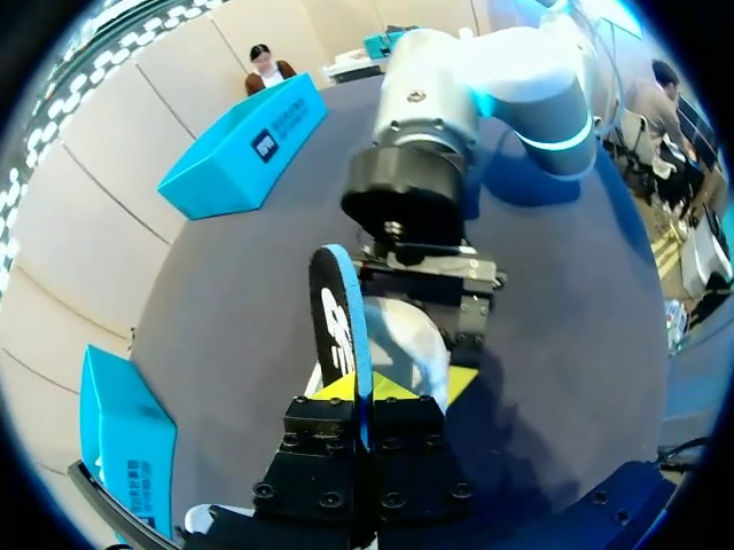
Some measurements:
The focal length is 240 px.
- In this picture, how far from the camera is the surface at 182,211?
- 46.6 cm
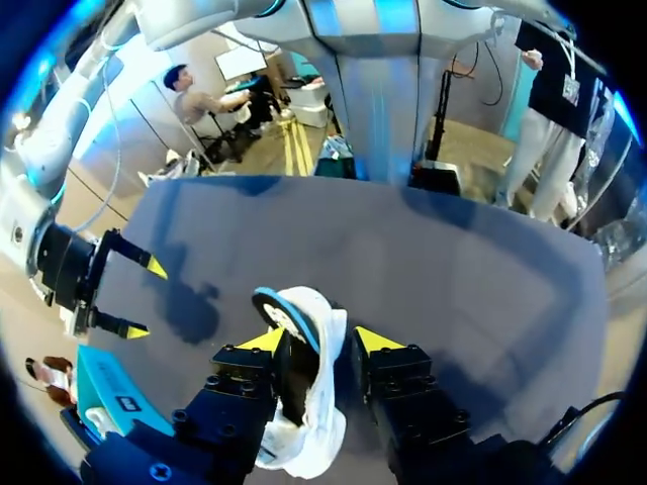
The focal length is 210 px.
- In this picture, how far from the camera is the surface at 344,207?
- 40.2 cm
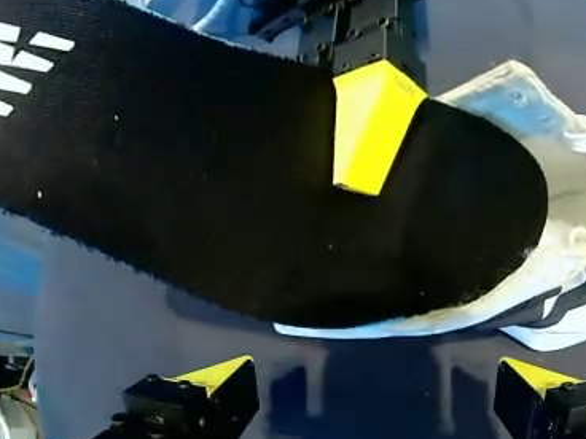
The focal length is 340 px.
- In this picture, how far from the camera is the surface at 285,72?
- 8.6 cm
